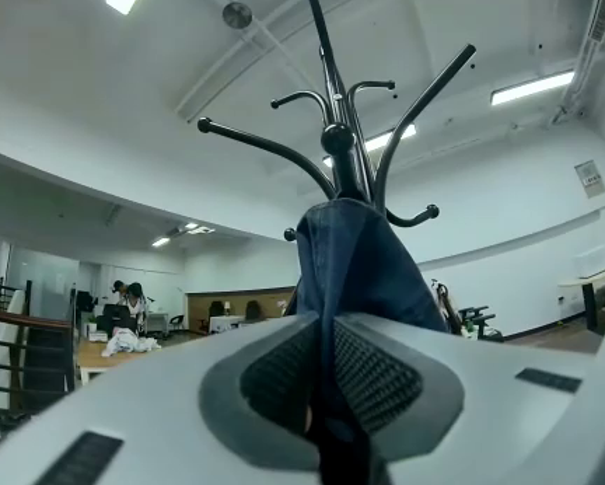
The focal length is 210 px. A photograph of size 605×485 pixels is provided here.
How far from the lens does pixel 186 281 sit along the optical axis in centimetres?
568.8

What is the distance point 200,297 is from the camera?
17.849ft

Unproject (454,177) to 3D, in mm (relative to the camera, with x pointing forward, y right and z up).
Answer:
(2751, 2410, 967)

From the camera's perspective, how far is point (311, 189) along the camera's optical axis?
3.854 metres

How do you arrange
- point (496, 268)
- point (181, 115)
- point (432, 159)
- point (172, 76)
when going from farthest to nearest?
point (432, 159)
point (496, 268)
point (181, 115)
point (172, 76)

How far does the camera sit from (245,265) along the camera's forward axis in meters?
4.891

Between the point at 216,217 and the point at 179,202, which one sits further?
the point at 216,217

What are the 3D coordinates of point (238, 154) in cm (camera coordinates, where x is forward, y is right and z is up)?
(285.2, -94.9, 125.0)

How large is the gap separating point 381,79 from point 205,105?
2.077m

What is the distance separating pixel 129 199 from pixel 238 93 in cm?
162.0

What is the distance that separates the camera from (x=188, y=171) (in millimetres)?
2292

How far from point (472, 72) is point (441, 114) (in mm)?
704

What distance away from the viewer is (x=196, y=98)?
193.3 centimetres

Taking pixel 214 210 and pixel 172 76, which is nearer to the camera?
pixel 172 76

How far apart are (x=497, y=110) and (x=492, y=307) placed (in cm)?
296.2

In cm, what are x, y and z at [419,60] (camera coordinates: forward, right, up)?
(159.7, 128.6, 197.5)

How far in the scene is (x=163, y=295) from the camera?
17.727ft

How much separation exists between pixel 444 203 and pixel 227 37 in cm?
357.6

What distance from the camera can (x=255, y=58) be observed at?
4.920 feet

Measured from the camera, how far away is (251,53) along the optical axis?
1477mm

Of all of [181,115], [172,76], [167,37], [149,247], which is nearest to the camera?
[167,37]

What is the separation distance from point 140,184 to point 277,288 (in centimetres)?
314.7

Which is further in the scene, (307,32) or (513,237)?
(513,237)
